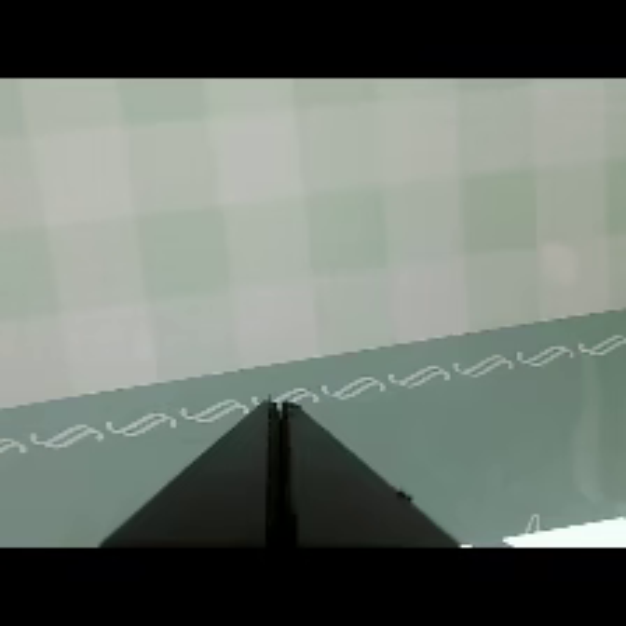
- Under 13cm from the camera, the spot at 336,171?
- No
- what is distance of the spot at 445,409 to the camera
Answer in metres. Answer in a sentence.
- Measured from the camera, the spot at 445,409 is 0.349m away.
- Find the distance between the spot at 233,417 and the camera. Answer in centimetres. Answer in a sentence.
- The distance between the lens and the spot at 233,417 is 32.8cm.
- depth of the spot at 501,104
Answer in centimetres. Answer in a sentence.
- The camera sees the spot at 501,104 at a depth of 32.8cm.
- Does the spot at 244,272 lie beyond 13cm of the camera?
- Yes
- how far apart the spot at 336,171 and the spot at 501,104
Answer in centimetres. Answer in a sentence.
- The distance from the spot at 336,171 to the spot at 501,104 is 8.9cm.
